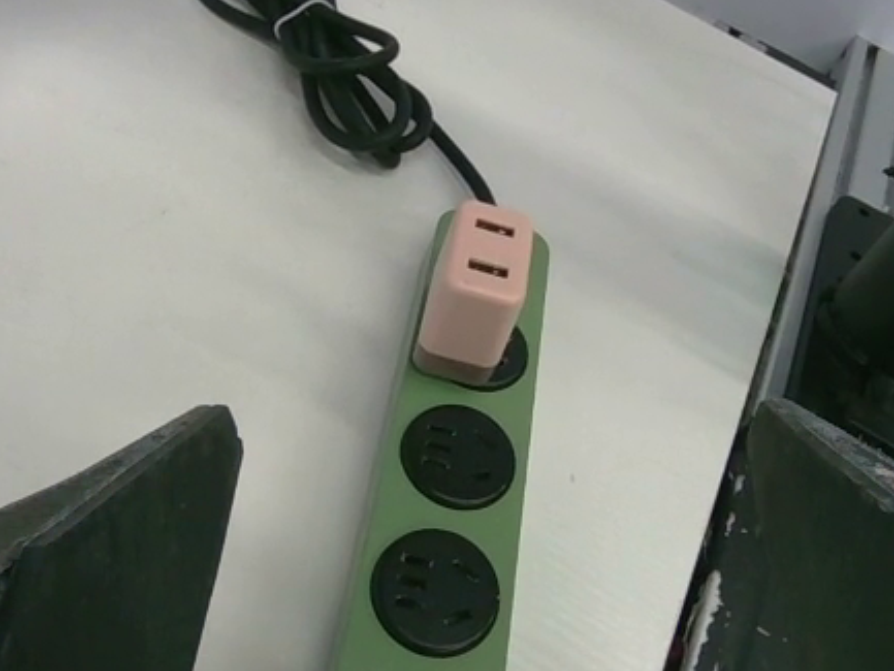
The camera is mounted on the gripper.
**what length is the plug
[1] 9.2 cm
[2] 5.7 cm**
2

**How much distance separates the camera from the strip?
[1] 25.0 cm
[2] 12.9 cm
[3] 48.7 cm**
1

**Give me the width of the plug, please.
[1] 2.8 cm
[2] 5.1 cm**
1

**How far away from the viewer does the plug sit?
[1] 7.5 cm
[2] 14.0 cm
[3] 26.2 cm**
3

